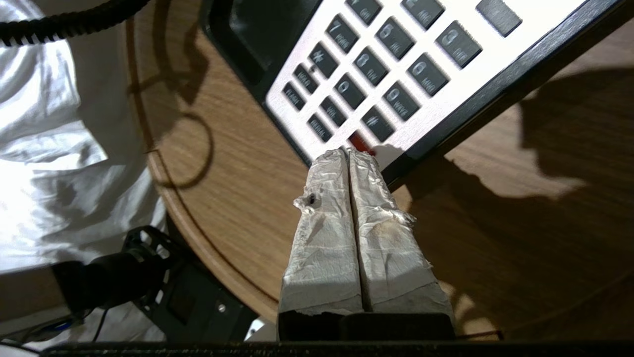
Tell me how far into the scene the keys @ (376,64) sits, measured from the camera.
Answer:
About 13.7 cm
Tell me how far into the scene the point at (191,184) sits, measured from the camera.
Answer:
About 28.5 cm
Tell me how far into the scene the point at (547,213) sits, measured from the camera.
Answer:
About 14.3 cm
Tell me how far into the scene the point at (614,230) sits, measured from the camera.
Answer:
About 13.1 cm
Tell me how far into the scene the point at (86,87) sits, measured from the camera.
Answer:
About 53.8 cm
Tell me how far into the scene the point at (70,227) sits, measured from the camera.
Answer:
About 60.7 cm
